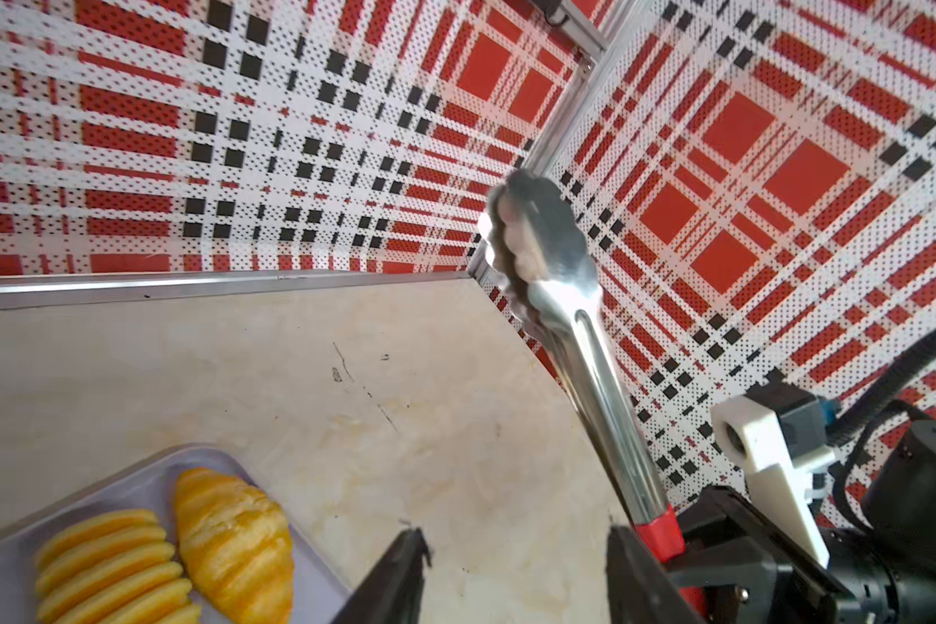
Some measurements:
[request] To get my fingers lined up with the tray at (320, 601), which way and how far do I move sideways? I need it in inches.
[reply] left: 6 in
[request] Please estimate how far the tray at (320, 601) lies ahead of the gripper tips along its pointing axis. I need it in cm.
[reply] 14 cm
